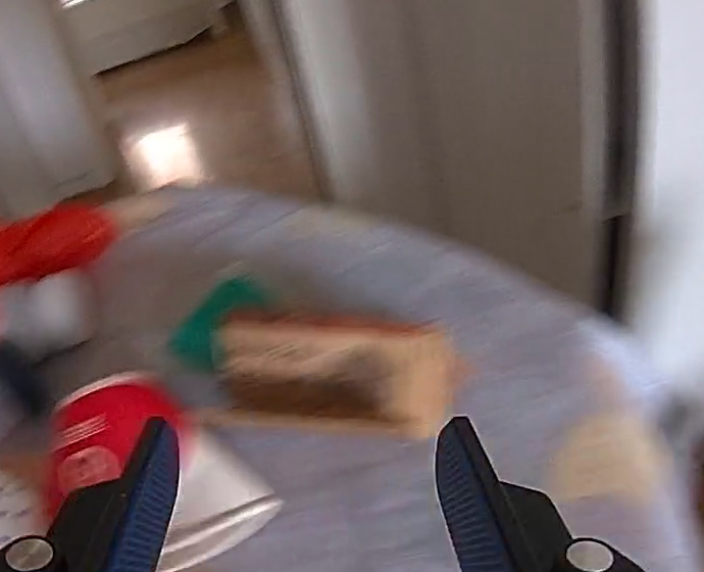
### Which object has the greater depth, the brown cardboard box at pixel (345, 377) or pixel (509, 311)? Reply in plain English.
I think pixel (509, 311).

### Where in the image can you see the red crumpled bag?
(8, 250)

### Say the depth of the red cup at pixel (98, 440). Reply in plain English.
I'd say 8.8 inches.

